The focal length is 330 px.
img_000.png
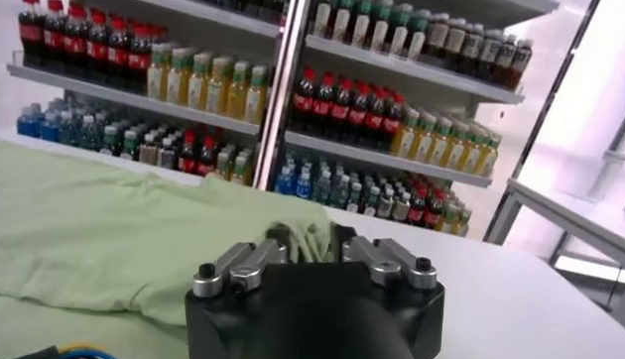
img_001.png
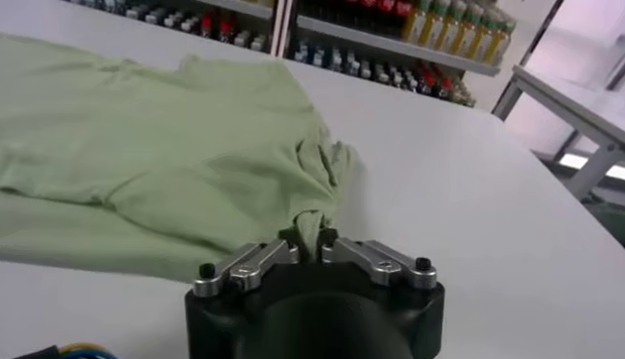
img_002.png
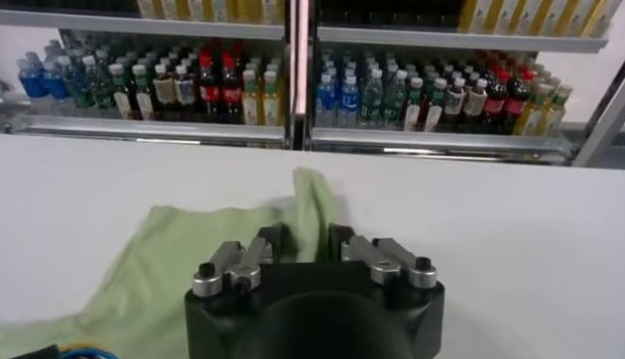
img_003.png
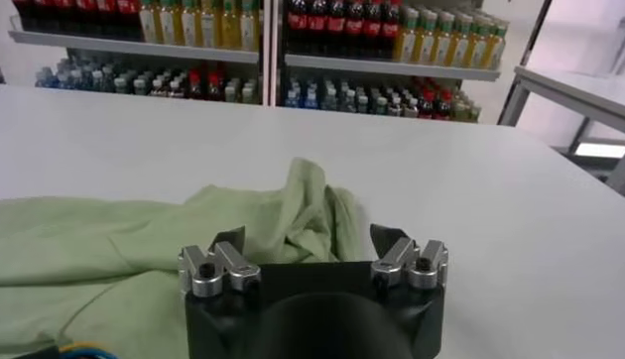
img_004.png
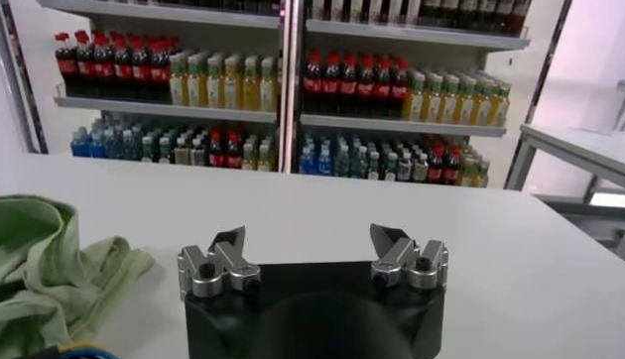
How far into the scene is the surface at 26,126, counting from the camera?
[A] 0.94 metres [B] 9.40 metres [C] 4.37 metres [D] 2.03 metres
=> [D]
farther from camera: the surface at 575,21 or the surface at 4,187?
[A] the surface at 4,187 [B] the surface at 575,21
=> [B]
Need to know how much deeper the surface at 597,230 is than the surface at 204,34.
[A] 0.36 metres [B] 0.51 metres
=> [B]
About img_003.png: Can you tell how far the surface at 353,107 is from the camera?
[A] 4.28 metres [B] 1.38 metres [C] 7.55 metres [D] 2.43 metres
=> [B]
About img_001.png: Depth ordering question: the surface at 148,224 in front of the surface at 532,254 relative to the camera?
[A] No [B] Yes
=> [B]
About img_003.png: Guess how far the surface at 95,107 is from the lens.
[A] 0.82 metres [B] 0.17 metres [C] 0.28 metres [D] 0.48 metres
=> [D]
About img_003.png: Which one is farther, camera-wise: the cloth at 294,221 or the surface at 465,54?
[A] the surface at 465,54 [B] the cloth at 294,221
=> [A]
